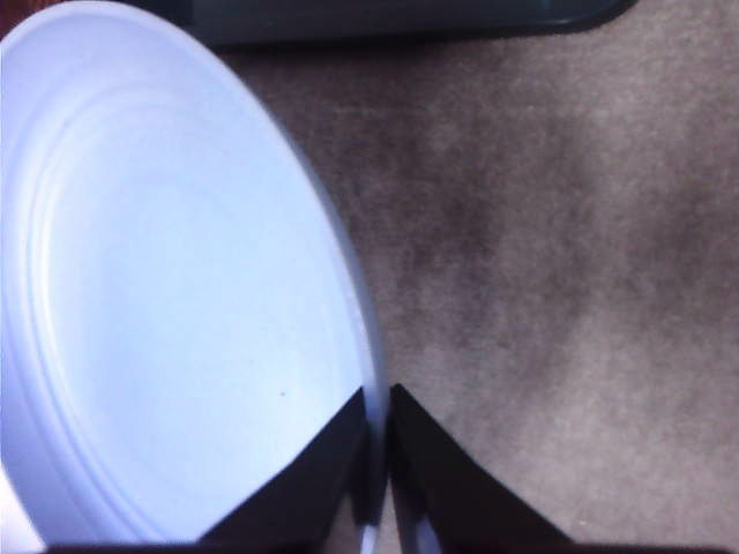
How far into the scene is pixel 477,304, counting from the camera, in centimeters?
~17.8 cm

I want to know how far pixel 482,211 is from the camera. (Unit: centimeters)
~17.6 cm

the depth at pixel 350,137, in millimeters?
~202 mm

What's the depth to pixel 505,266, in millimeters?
~172 mm

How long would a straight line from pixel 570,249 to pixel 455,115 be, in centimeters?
~6.0 cm

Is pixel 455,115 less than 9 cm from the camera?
nope

